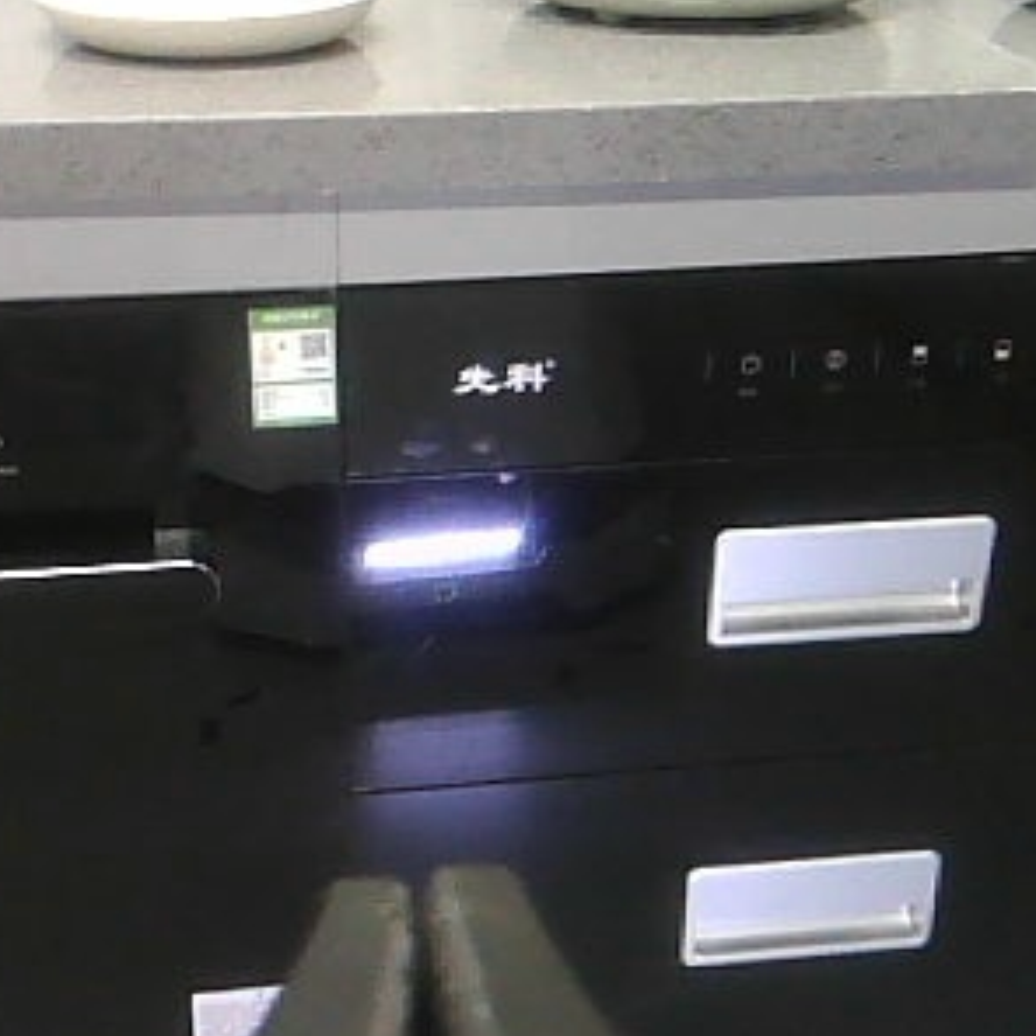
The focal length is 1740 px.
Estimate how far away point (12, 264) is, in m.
0.846
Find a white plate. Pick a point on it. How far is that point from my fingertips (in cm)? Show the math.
Where the fingertips would meet: at (415, 994), depth ≈ 12.0 cm
White plate: at (145, 19), depth ≈ 89.4 cm
Ahead = object depth - fingertip depth = 89.4 - 12.0 = 77.4 cm
Right of the fingertips ≈ -13.6 cm
Down from the fingertips ≈ -30.6 cm
Straight-line distance = sqrt(ahead^2 + right^2 + down^2) = sqrt(77.4^2 + (-13.6)^2 + (-30.6)^2) = 84.3 cm
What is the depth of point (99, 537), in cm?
91.7
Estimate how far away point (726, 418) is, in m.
0.937
